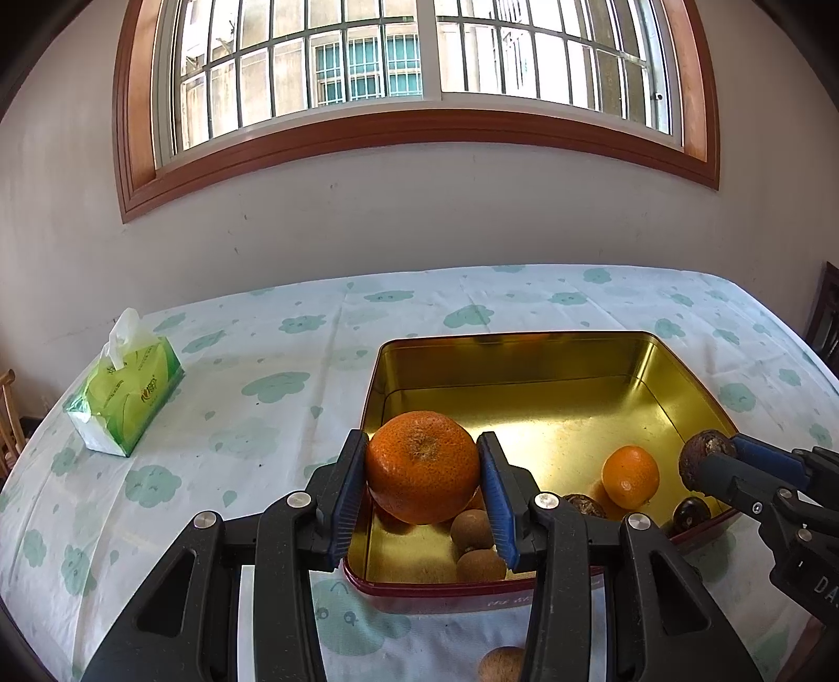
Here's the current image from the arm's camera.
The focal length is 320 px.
**If the small orange @ 630,476 is to end up where the big orange @ 422,467 is now, must it go left or right in the camera view?
A) left B) right**
A)

**Measuring horizontal pixel position from the image's left edge, is the big orange @ 422,467 farther from that edge than the small orange @ 630,476?
A) no B) yes**
A)

